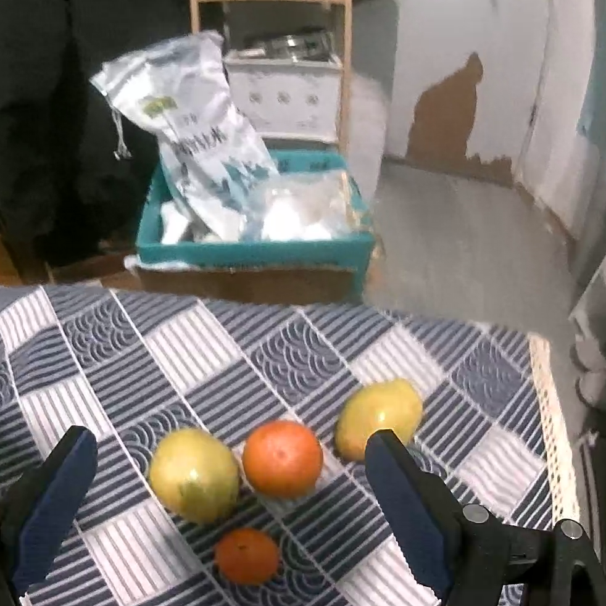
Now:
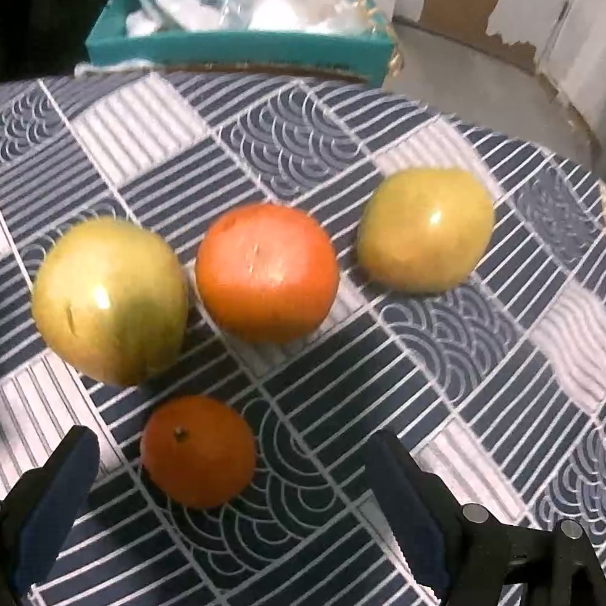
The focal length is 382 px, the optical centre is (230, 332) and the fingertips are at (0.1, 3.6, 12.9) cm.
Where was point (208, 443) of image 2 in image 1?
[254, 551]
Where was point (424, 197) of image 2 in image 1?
[373, 408]
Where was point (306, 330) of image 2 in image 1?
[305, 490]
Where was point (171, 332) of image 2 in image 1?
[231, 494]
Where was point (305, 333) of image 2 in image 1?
[305, 492]
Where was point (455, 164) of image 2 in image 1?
[406, 364]
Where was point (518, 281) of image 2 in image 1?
[450, 436]
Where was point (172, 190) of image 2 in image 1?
[220, 398]
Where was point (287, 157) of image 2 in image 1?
[293, 372]
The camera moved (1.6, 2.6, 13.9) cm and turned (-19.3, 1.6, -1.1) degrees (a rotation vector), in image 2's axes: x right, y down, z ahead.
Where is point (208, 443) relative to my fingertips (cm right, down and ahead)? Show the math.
Match in image 1: (254, 551)
Lens distortion: too large to triangulate
Depth ≈ 13.2 cm
Right of the camera = (x − centre x) × depth / focal length = (208 − 230) × 13.2 / 382 = -0.8 cm
Down from the camera = (y − centre y) × depth / focal length = (443 − 332) × 13.2 / 382 = 3.8 cm
Offset = (right, down, depth) − fingertips = (-0.8, 3.8, 13.2) − (0.1, 3.6, 12.9) = (-0.9, 0.2, 0.3) cm
Between the fingers? yes
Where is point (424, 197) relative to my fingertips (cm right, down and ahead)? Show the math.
Match in image 1: (373, 408)
Lens distortion: too large to triangulate
Depth ≈ 15.1 cm
Right of the camera ≈ 9.0 cm
Down from the camera ≈ -6.2 cm
Offset = (right, down, depth) − fingertips = (9.0, -6.2, 15.1) − (0.1, 3.6, 12.9) = (8.9, -9.8, 2.2) cm
Between the fingers? no
